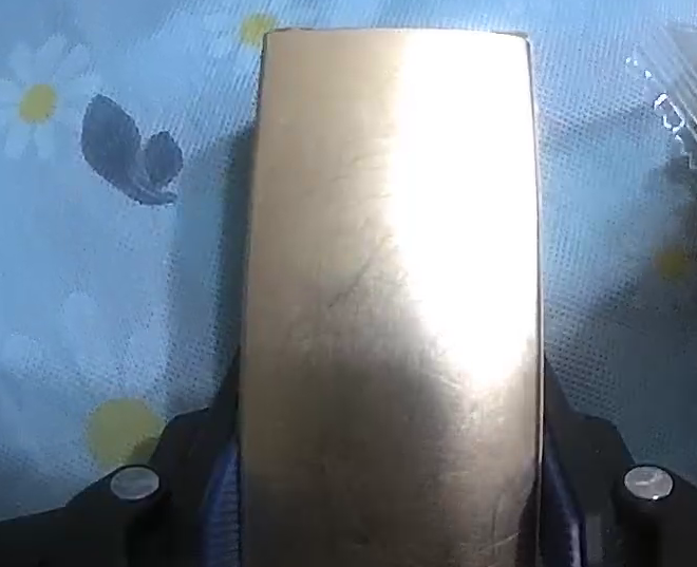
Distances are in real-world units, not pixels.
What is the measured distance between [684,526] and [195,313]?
0.094 m

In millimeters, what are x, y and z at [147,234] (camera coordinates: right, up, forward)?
(-41, 9, 127)

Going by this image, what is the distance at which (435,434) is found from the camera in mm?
90

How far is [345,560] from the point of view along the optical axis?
0.088 metres

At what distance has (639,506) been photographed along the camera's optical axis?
0.073 m

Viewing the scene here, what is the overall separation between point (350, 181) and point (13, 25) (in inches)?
4.01

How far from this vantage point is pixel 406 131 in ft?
0.310

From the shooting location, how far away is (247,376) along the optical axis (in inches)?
3.63

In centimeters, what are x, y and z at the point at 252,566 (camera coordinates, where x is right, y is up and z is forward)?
(-1.4, -4.2, 8.9)

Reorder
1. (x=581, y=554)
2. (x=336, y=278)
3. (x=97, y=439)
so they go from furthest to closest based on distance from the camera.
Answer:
(x=97, y=439) → (x=336, y=278) → (x=581, y=554)

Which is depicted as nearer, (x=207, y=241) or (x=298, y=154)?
(x=298, y=154)

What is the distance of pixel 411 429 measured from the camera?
9.0cm

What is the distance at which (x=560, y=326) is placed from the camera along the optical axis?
0.405ft

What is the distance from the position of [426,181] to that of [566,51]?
0.207 ft

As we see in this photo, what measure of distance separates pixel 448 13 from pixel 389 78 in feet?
0.161

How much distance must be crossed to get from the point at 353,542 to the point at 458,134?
0.203 ft

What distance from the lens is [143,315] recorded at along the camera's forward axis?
12.5 cm

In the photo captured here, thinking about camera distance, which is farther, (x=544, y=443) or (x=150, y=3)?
(x=150, y=3)

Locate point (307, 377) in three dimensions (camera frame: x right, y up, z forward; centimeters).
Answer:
(-0.6, -1.3, 9.1)

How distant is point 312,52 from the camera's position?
96mm

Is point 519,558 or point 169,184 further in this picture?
point 169,184

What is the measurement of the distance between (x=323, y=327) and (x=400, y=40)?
45 mm

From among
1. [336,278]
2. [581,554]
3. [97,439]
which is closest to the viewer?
[581,554]
